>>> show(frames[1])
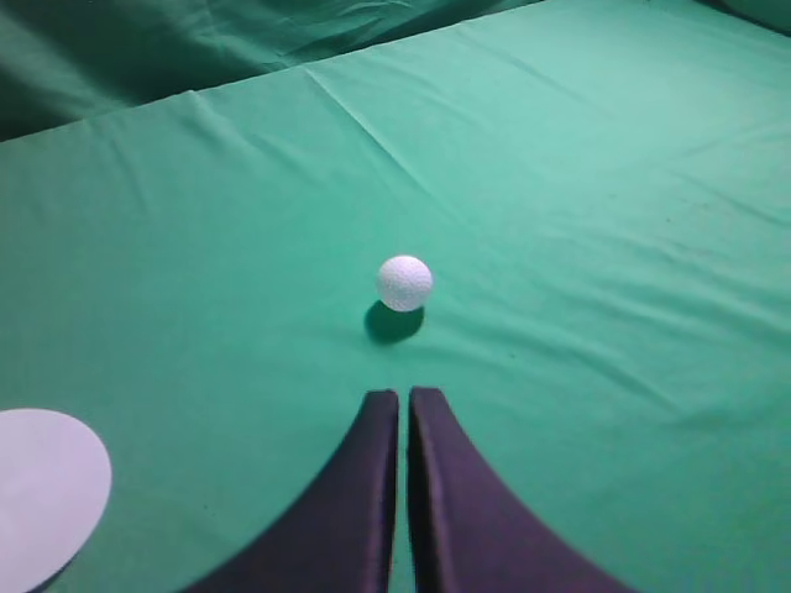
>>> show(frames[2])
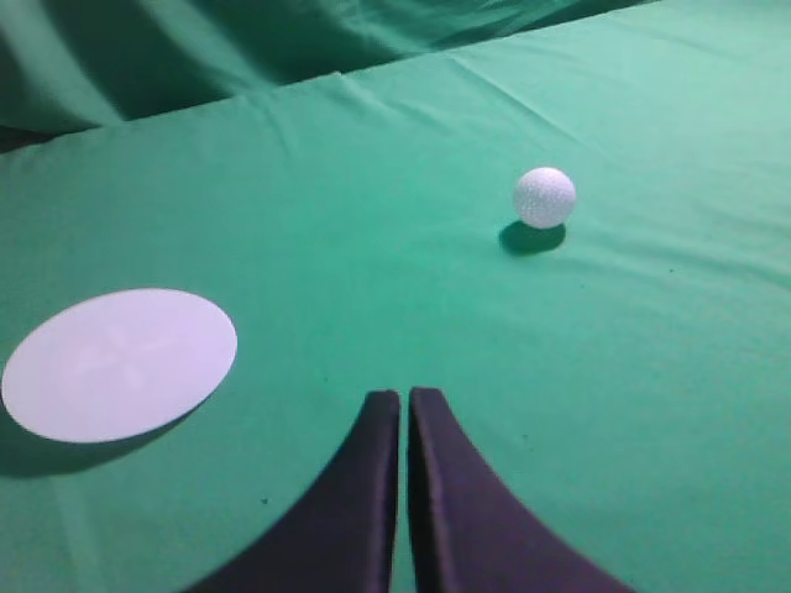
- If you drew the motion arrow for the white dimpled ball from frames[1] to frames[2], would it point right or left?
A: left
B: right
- B: right
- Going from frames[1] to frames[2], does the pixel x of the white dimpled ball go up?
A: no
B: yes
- B: yes
